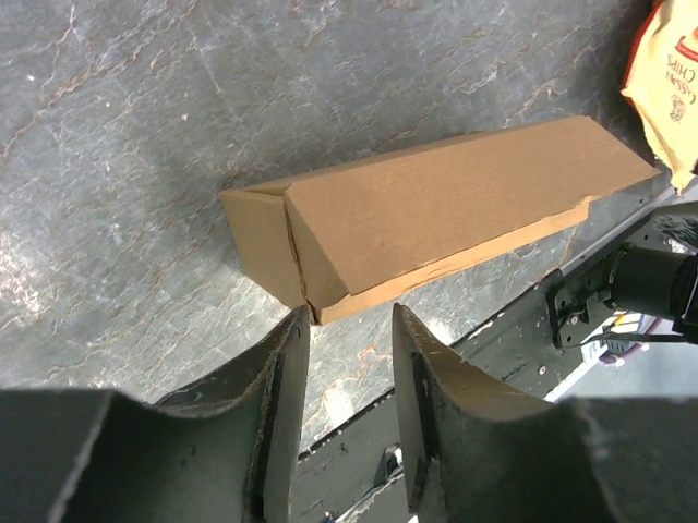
Compute the distance along the gripper's forward axis from the finger tips to the cardboard near x=340, y=239. Round it. Write numbers in words.
two centimetres
